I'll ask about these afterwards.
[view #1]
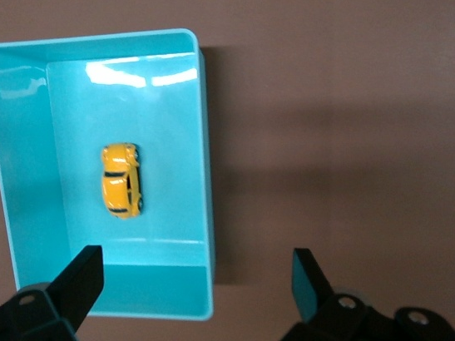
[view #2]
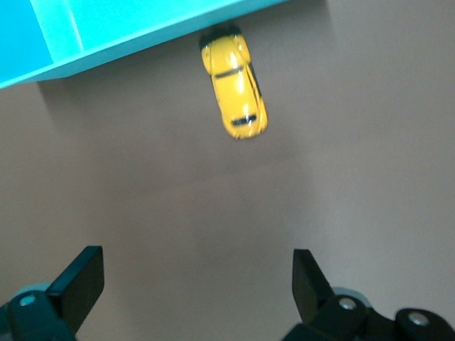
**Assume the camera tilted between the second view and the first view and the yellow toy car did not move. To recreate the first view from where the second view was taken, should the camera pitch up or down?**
Up.

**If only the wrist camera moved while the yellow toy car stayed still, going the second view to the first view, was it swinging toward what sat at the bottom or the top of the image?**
The top.

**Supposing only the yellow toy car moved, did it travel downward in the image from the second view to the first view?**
Yes.

